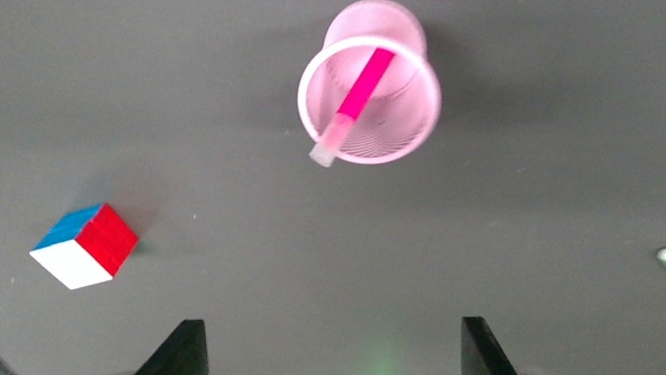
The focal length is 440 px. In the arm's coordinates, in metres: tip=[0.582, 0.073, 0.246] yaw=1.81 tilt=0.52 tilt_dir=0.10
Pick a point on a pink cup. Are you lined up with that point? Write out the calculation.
Pink cup: pixel (411, 122)
Going straight down, the gripper lands at: (373, 86)
Gap right in the picture ≈ 0.031 m
Gap up in the picture ≈ 0.000 m
Picture right, in the arm's axes = (cos(yaw), sin(yaw)) = (cos(1.81), sin(1.81)) = (-0.237, 0.972)
Picture up, in the arm's axes = (-sin(yaw), cos(yaw)) = (-0.972, -0.237)
Move = gap right * picture right + gap up * picture up = 0.031 * (-0.237, 0.972) + 0.000 * (-0.972, -0.237) = (-0.007, 0.030) m
New position = tip + move = (0.582, 0.073) + (-0.007, 0.030) = (0.575, 0.103) m
Distance to move = sqrt((-0.007)^2 + 0.030^2) = 0.031 m
Lined up (within 0.02 m)? 0.031 >= 0.02, so no
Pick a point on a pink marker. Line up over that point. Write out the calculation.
Pink marker: pixel (363, 92)
Going straight down, the gripper lands at: (373, 86)
Gap right in the picture ≈ -0.004 m
Gap up in the picture ≈ 0.023 m
Picture right, in the arm's axes = (cos(yaw), sin(yaw)) = (cos(1.81), sin(1.81)) = (-0.237, 0.972)
Picture up, in the arm's axes = (-sin(yaw), cos(yaw)) = (-0.972, -0.237)
Move = gap right * picture right + gap up * picture up = -0.004 * (-0.237, 0.972) + 0.023 * (-0.972, -0.237) = (-0.021, -0.009) m
New position = tip + move = (0.582, 0.073) + (-0.021, -0.009) = (0.561, 0.064) m
Distance to move = sqrt((-0.021)^2 + (-0.009)^2) = 0.023 m
Lined up before moving (within 0.02 m)? 0.023 >= 0.02, so no
